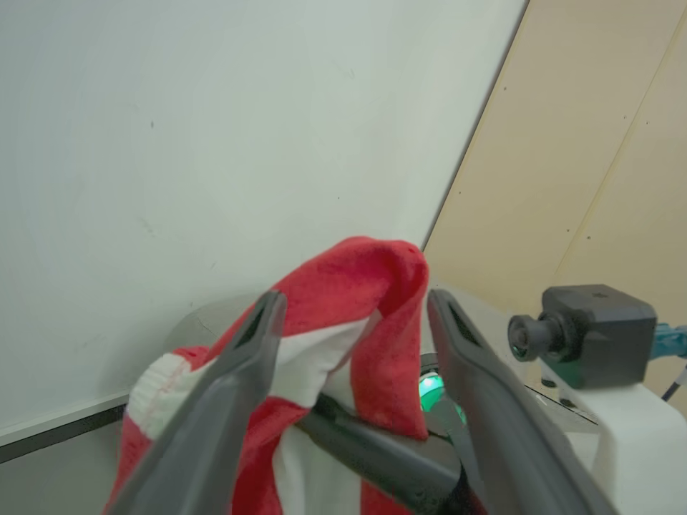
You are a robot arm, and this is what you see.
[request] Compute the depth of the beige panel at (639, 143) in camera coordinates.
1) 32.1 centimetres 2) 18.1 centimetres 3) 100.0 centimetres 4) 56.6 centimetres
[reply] 3)
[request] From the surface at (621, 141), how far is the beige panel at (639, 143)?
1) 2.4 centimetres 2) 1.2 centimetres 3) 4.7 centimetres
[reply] 3)
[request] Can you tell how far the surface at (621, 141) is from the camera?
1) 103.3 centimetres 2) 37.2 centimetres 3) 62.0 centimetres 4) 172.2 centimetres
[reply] 1)
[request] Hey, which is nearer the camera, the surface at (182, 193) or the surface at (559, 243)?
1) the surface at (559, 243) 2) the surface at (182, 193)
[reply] 2)
